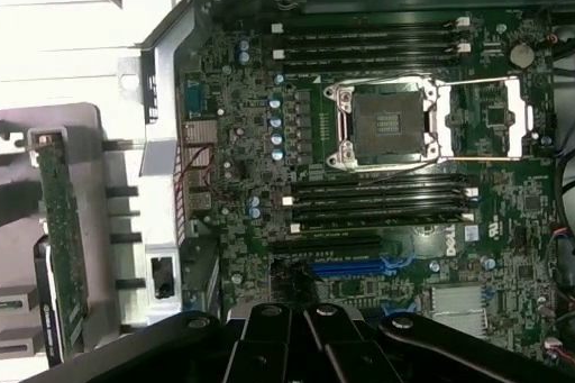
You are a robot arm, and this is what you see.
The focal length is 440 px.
width of the processor chip at 389,120 in scene: 5.8 cm
Distance (the motherboard at 366,162, the processor chip at 389,120): 3.8 cm
the motherboard at 366,162 camera depth: 36.1 cm
